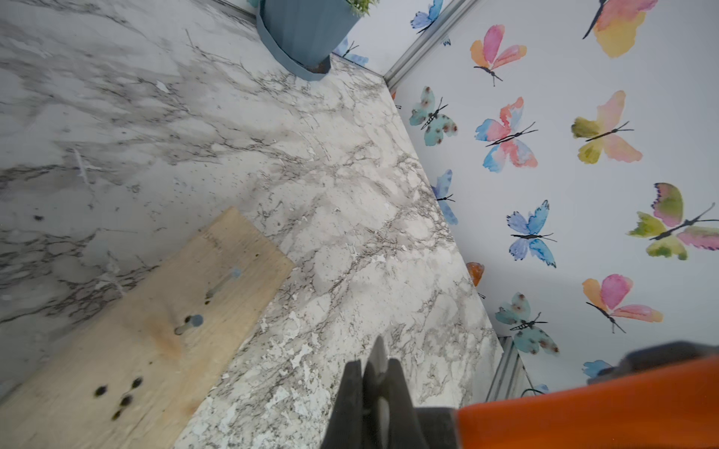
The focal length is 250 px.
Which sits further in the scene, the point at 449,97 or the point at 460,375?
the point at 449,97

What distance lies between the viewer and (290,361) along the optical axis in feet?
0.86

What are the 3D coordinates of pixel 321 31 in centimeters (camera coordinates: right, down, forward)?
(-6.2, -27.2, 37.2)

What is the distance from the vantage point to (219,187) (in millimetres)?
269

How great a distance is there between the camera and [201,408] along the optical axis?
20.1 cm

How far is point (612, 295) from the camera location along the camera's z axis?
50.6 cm

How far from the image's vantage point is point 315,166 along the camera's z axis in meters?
0.38

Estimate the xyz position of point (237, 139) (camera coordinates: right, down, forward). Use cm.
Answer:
(-15.1, -10.0, 30.3)

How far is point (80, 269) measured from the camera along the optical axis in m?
0.18

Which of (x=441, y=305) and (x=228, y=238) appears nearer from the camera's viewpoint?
(x=228, y=238)

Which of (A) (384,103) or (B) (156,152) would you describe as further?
(A) (384,103)

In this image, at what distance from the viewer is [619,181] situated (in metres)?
0.47

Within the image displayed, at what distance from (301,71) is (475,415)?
460mm

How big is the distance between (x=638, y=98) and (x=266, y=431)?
71.3 cm

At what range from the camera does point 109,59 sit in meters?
0.24

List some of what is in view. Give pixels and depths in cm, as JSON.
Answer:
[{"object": "wooden board", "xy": [136, 350], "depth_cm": 15.7}]

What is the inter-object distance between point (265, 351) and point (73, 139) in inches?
9.00

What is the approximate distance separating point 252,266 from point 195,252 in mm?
45
